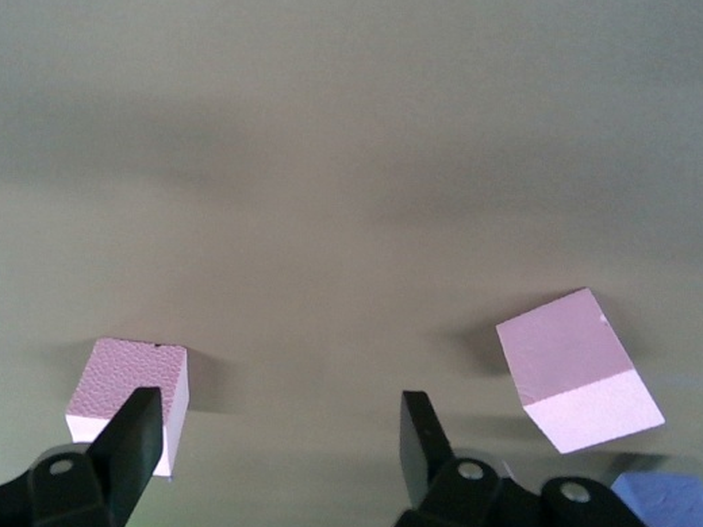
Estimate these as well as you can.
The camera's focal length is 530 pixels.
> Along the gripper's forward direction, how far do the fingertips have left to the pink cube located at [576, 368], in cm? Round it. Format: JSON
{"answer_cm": 12}
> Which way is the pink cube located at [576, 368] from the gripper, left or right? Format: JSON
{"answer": "right"}
